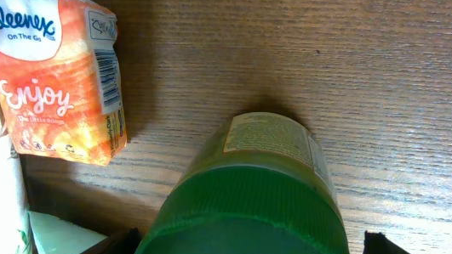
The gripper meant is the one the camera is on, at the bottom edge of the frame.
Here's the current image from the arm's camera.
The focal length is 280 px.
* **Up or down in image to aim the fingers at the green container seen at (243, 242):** Up
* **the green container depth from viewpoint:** 68 mm
